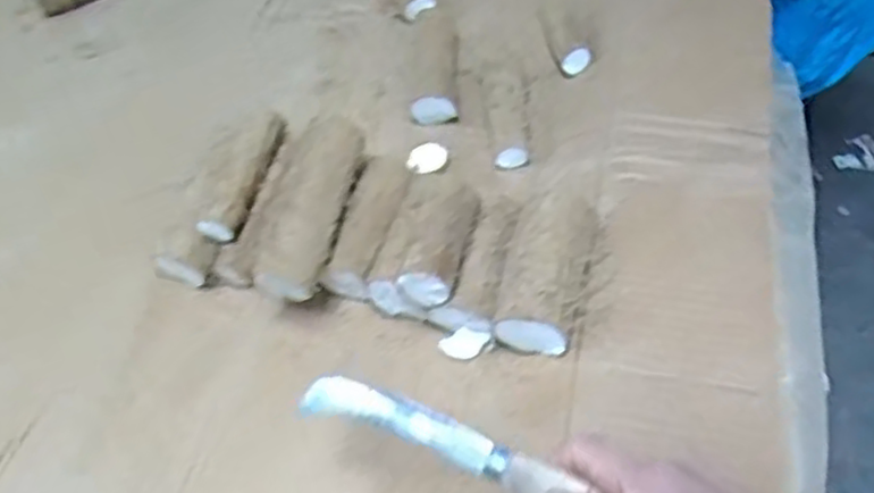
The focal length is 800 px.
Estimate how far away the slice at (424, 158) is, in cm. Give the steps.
Endpoints: (407, 159), (448, 159)
Real size ≈ 3.5 cm
Size in pixels = 448 - 407 = 41 px
Depth = focal length * real size / size in pixels = 800 * 3.5 / 41 = 68.3 cm
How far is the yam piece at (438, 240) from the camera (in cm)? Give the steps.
Endpoints: (466, 186), (416, 306)
Real size ≈ 9.0 cm
Size in pixels = sqrt((466 - 416)^2 + (306 - 186)^2) = 130 px
Depth = focal length * real size / size in pixels = 800 * 9.0 / 130 = 55.4 cm
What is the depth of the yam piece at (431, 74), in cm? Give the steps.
Endpoints: (434, 9), (433, 124)
Real size ≈ 10.4 cm
Size in pixels = sqrt((434 - 433)^2 + (124 - 9)^2) = 115 px
Depth = focal length * real size / size in pixels = 800 * 10.4 / 115 = 72.3 cm
